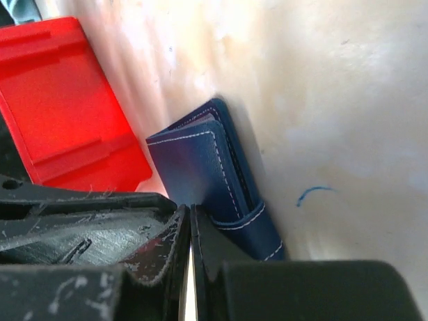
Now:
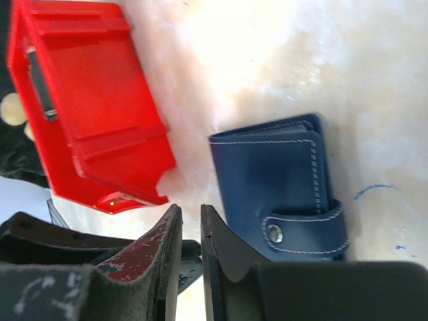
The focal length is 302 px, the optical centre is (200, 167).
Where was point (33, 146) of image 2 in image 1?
hidden
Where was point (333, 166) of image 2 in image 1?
[268, 166]
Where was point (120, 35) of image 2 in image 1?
[77, 47]
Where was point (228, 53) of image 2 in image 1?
[153, 46]
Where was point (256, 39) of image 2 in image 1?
[167, 24]
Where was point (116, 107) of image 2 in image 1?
[77, 124]
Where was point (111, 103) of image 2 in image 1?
[71, 121]
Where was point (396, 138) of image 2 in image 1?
[317, 122]
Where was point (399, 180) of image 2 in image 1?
[335, 179]
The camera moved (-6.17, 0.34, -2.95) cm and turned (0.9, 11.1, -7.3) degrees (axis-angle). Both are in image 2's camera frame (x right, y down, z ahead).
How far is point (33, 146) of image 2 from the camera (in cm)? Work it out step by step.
Match in image 1: hidden, so can't triangulate
Depth ≈ 50.0 cm
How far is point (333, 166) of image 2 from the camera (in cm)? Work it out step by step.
Match in image 1: (268, 166)
Lens distortion: small
Without the rotation = (268, 166) rotated by (-0.9, -11.1, 7.3) degrees = (208, 175)
Parallax in x = 208 - 333 = -125 px
Pixels from centre = 208 - 200 = 8 px
Depth = (focal length · move right - pixels from centre · move ahead) / parallax = (302 · (-6.17) - 8 · (-2.95)) / (-125) = (-1863.34 - (-23.6)) / (-125) = -1839.74 / (-125) = 14.7 cm
